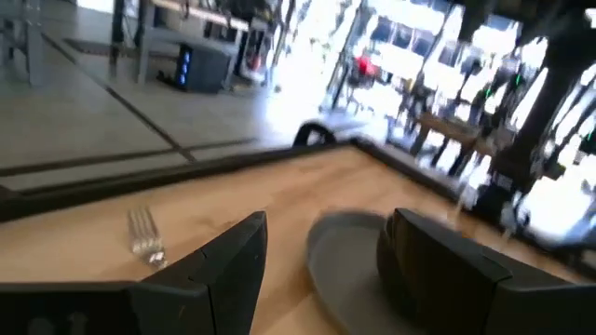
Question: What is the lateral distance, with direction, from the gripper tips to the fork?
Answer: left 17.1 cm

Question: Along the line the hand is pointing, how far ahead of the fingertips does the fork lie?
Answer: 17.0 cm

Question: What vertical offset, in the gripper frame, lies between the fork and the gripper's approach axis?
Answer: down 11.6 cm

